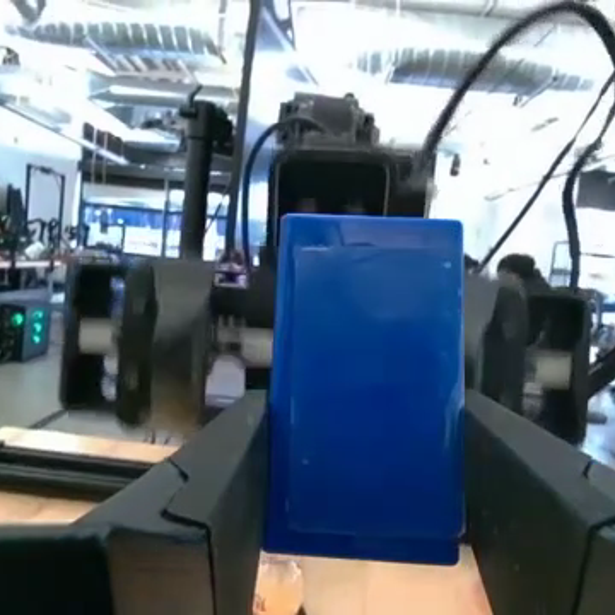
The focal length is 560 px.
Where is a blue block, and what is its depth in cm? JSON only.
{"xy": [366, 381], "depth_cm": 9.4}
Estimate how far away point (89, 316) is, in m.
0.199
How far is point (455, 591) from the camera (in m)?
0.453
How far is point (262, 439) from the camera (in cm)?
9.1
